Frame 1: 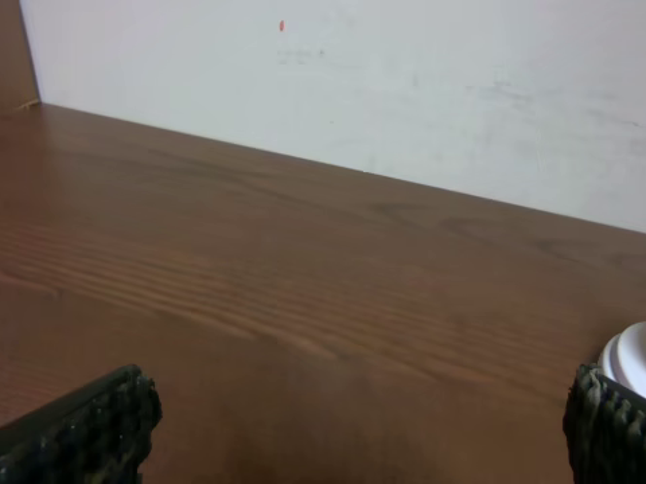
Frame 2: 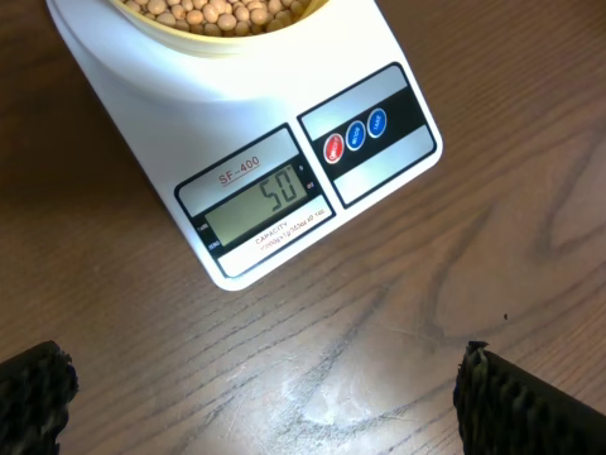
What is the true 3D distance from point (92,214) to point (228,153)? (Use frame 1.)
About 20.4 cm, straight-line.
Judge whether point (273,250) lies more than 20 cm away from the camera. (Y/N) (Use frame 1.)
Y
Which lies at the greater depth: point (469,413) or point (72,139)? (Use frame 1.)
Point (72,139), it's more distant.
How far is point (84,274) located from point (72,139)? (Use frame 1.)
Straight line: 29.0 cm.
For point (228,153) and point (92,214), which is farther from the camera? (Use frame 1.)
Point (228,153), I'd say.
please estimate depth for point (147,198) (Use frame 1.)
Looks like 47.3 cm.
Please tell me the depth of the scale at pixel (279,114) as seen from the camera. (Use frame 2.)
Close to 20.8 cm.
